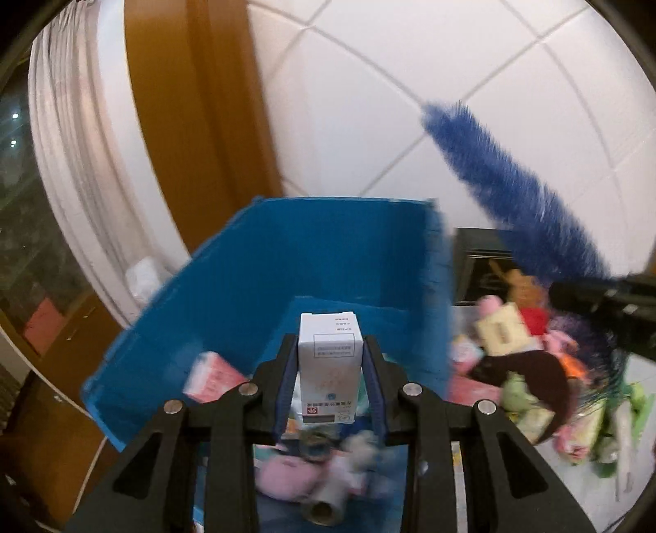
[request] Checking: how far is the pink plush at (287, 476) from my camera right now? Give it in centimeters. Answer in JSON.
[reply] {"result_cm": 29}
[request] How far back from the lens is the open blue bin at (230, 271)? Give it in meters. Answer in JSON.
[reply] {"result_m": 0.48}
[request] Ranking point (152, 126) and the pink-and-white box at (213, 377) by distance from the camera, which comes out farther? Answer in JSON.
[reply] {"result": "point (152, 126)"}
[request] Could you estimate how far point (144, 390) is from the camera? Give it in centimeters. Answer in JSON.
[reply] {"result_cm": 28}
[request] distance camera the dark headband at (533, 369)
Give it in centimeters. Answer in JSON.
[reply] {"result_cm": 34}
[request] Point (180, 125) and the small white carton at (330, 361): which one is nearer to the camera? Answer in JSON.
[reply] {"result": "small white carton at (330, 361)"}
